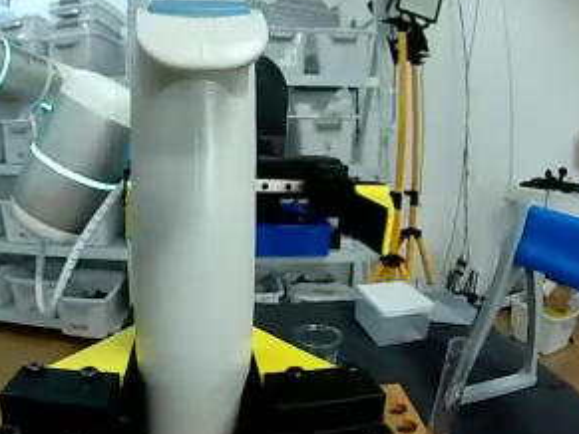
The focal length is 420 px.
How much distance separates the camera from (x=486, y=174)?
271.5 cm

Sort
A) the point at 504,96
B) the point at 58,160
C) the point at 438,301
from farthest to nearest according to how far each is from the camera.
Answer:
1. the point at 504,96
2. the point at 438,301
3. the point at 58,160

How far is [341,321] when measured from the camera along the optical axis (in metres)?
0.778

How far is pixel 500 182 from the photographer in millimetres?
2747

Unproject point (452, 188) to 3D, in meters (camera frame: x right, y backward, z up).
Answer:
(1.103, -2.664, 0.169)

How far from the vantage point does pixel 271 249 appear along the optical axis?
75.78 inches

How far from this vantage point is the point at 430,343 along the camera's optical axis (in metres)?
0.684

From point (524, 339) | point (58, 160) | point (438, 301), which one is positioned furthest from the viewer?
point (524, 339)

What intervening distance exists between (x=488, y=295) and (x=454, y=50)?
2.505m

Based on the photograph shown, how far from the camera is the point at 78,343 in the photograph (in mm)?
1948

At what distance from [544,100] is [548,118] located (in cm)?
13.6

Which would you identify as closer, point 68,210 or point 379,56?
point 68,210

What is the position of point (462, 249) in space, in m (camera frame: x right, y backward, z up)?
(1.220, -2.759, -0.243)

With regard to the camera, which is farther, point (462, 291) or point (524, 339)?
point (462, 291)

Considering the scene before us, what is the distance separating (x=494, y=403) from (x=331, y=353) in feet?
0.832

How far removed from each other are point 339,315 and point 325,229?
3.747ft

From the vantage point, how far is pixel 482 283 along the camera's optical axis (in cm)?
287.8

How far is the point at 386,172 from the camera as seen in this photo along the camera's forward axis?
6.507 feet

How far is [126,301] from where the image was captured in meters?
2.042

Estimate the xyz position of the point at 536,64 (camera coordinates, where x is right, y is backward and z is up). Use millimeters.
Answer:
(1948, -2650, 1058)

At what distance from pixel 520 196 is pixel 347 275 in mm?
1209

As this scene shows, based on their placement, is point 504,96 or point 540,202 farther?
point 504,96

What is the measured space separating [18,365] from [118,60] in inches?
66.40
